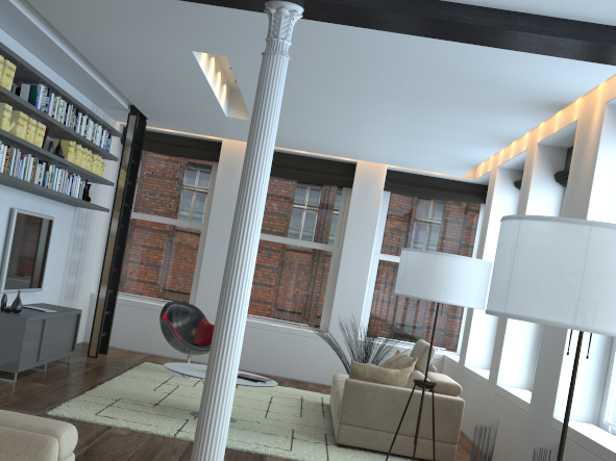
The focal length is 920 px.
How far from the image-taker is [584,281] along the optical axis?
10.3 ft

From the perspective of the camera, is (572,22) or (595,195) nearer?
(572,22)

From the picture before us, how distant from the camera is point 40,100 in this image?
307 inches

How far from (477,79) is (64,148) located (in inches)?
169

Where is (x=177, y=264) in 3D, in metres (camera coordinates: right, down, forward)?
(-1.80, 0.47, 12.64)

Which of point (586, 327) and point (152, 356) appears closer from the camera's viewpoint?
point (586, 327)

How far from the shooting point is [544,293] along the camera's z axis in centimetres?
319

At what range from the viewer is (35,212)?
9325 millimetres

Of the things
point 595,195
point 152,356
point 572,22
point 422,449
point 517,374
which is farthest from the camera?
point 152,356

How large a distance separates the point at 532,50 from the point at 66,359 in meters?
6.73

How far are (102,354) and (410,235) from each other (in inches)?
174

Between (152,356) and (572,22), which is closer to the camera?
(572,22)

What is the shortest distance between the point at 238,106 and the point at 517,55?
15.8 feet

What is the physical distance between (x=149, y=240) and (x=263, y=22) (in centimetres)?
693

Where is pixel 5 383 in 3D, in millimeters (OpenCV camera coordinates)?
(-2677, 1356, 7994)

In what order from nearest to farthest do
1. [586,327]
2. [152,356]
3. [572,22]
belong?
[586,327], [572,22], [152,356]

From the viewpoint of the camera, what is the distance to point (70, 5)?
651 centimetres

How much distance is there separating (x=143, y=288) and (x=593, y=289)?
10.0 metres

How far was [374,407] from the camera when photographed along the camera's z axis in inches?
304

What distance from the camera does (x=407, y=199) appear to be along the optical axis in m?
12.7

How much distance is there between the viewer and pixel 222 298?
206 inches

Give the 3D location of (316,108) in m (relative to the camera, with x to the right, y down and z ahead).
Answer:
(0.08, -1.17, 8.98)

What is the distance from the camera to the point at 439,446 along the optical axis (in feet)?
25.3
